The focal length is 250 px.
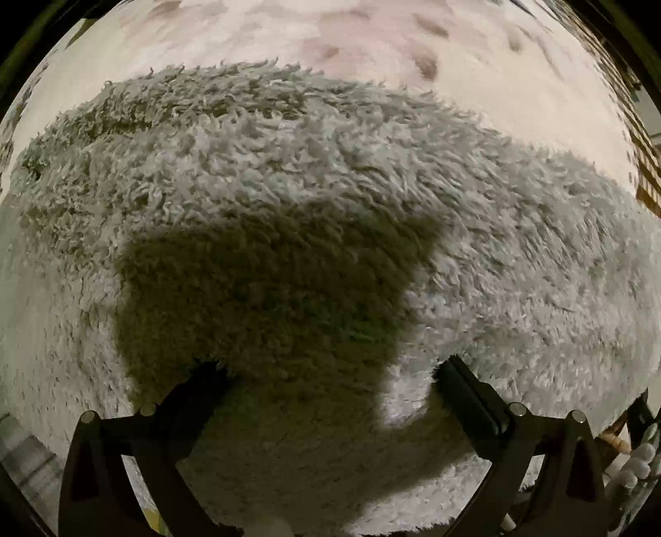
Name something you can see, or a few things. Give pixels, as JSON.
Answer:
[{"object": "fluffy grey pants", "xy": [331, 198]}]

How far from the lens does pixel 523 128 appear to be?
86 millimetres
